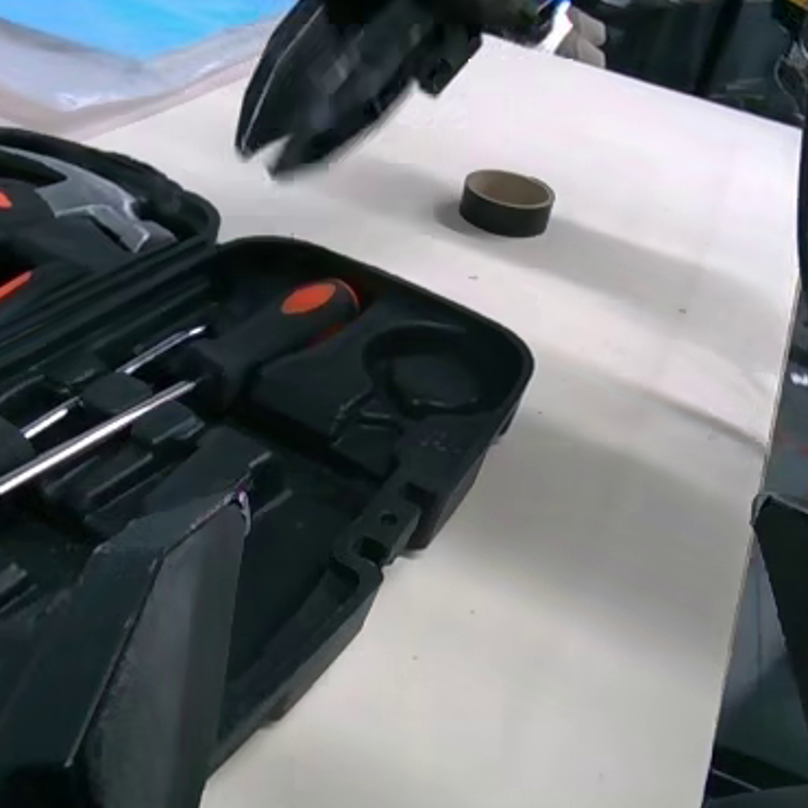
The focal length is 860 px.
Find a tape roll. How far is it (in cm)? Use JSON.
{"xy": [504, 203], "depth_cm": 44.1}
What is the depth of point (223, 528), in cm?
9.4
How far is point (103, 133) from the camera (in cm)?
45.6
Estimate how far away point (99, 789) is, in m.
0.060
